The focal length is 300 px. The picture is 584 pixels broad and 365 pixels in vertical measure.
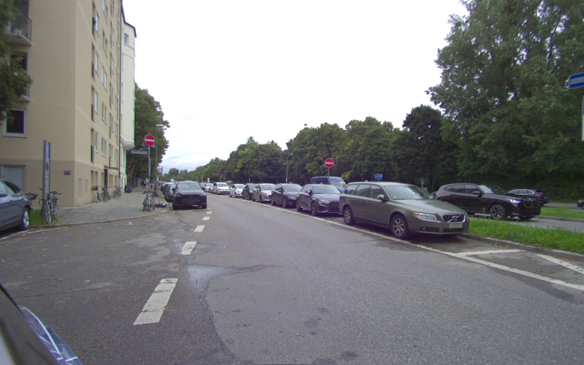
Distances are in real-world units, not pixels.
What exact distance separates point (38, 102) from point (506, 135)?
43873mm

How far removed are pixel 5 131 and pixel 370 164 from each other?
2134 inches

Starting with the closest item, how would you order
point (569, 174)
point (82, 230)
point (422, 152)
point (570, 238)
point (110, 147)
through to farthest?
point (570, 238) → point (82, 230) → point (110, 147) → point (569, 174) → point (422, 152)

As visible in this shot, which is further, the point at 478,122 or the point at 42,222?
the point at 478,122

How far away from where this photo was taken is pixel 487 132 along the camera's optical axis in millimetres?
37222

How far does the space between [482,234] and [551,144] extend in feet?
109

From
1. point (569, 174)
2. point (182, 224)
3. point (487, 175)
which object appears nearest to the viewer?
point (182, 224)

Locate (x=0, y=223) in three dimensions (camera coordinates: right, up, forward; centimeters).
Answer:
(-759, -108, 803)

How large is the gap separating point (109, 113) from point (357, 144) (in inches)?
2070

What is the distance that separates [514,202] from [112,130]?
33.0m

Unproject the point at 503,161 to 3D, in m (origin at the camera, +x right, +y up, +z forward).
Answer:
(26.17, 2.30, 36.78)

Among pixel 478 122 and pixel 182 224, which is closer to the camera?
pixel 182 224

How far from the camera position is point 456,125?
1610 inches

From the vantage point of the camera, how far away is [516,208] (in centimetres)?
1340

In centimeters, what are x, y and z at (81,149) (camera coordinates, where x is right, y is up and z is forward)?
(-1206, 180, 1772)

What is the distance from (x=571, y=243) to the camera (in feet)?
19.9

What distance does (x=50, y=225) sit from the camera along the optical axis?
9968mm

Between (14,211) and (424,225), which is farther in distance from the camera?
(14,211)

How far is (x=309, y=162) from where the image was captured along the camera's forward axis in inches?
3074

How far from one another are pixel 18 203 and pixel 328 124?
7470 cm

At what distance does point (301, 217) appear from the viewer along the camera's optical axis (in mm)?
11962

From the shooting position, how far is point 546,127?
115ft

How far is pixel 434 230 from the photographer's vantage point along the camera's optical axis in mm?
7335
